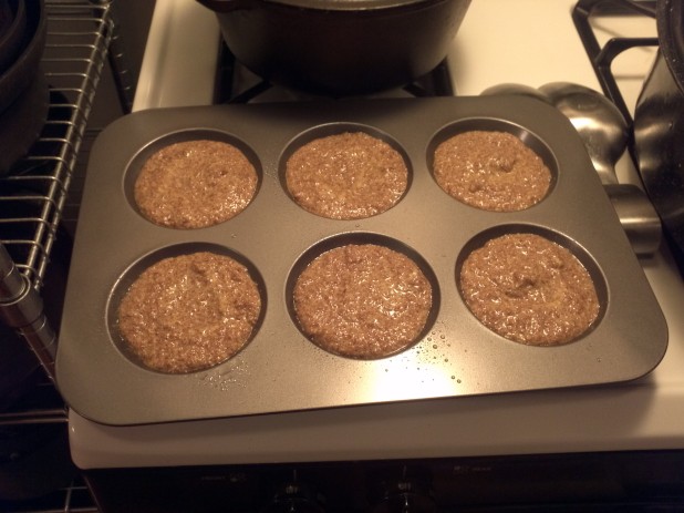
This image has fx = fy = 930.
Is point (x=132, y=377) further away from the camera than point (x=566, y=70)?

no

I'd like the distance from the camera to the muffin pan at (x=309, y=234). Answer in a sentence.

The estimated depth of the muffin pan at (x=309, y=234) from the camera is 59 cm.

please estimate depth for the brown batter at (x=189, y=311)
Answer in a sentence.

Along the camera's viewing axis, the brown batter at (x=189, y=311) is 57 cm out.

